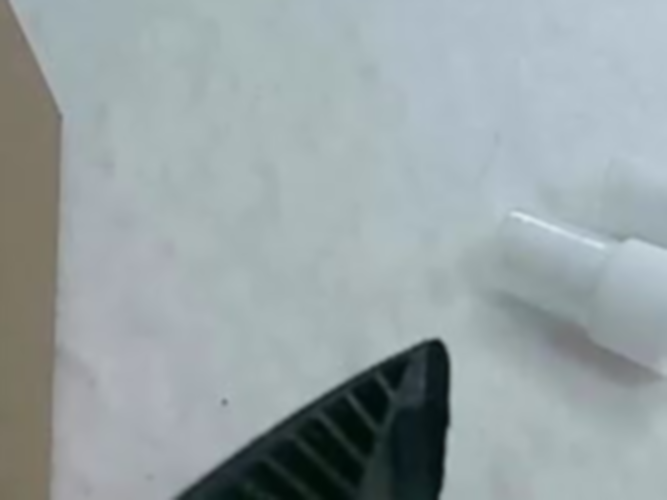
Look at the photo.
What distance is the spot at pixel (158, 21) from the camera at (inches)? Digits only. 11.6
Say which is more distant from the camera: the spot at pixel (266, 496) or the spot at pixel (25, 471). spot at pixel (25, 471)
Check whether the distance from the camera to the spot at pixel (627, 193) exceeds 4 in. yes
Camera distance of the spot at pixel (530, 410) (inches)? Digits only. 8.5
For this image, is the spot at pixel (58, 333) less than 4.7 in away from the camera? no
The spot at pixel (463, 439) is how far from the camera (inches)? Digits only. 8.5
